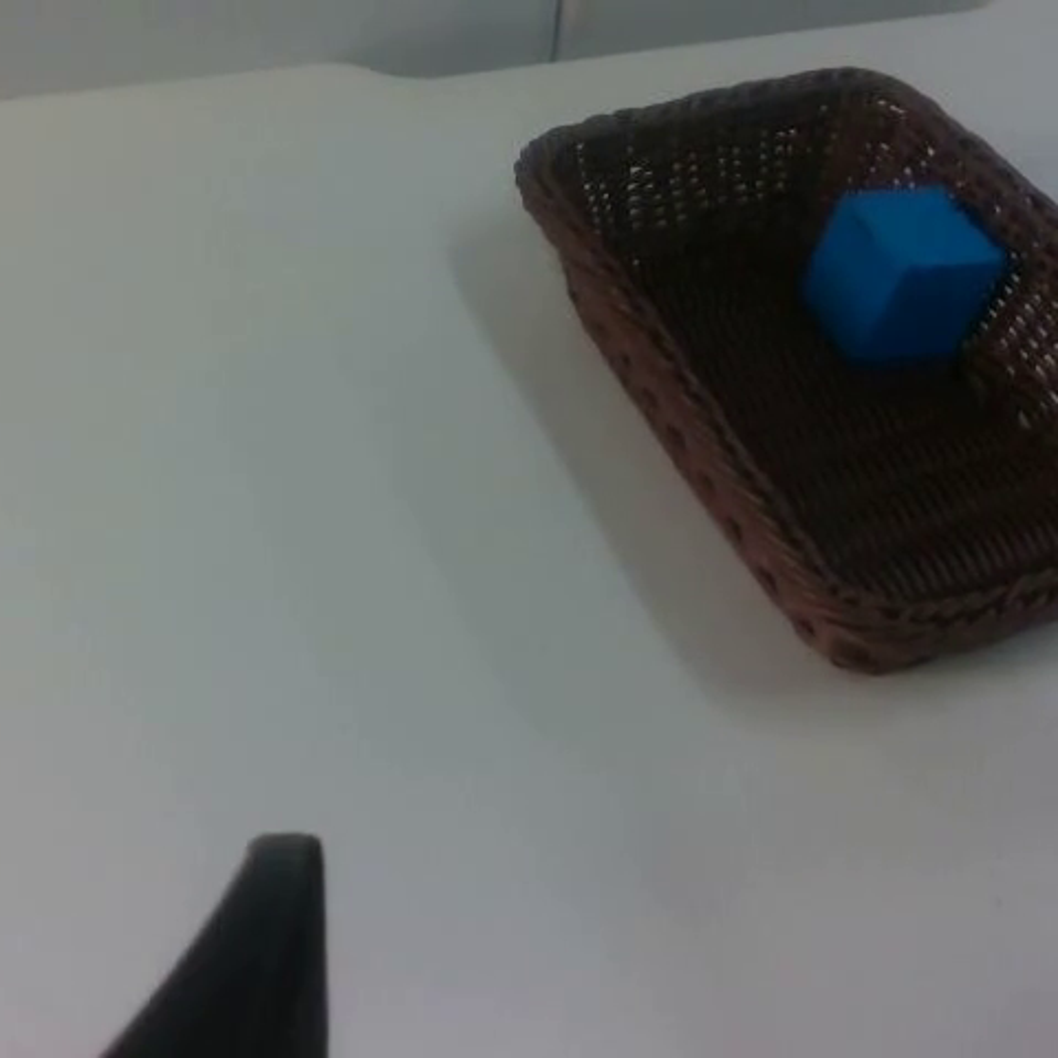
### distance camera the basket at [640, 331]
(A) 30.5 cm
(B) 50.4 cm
(B) 50.4 cm

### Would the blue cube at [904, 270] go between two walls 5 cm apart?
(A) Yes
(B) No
(B) No

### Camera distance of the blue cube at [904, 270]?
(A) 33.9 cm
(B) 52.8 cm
(B) 52.8 cm

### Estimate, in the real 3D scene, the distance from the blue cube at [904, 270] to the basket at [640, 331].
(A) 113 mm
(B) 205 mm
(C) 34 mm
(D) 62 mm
(A) 113 mm

